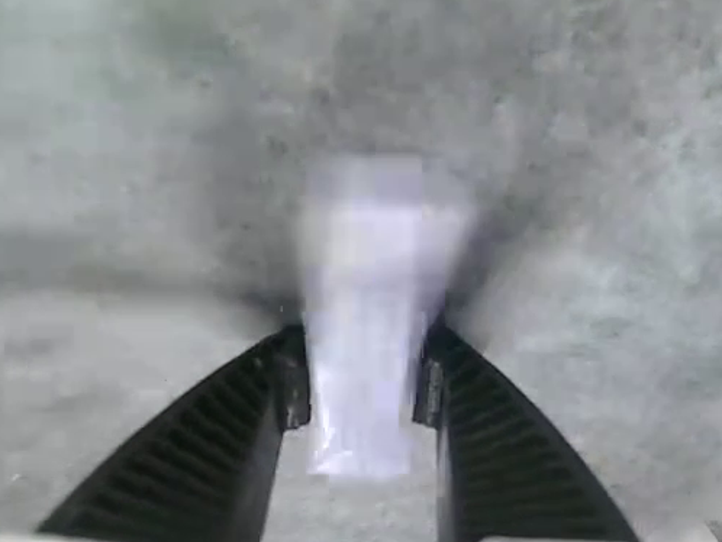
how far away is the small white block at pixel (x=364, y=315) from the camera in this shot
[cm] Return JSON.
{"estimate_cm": 12}
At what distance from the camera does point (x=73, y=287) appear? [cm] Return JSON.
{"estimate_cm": 11}
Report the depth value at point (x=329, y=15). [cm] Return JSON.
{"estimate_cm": 8}
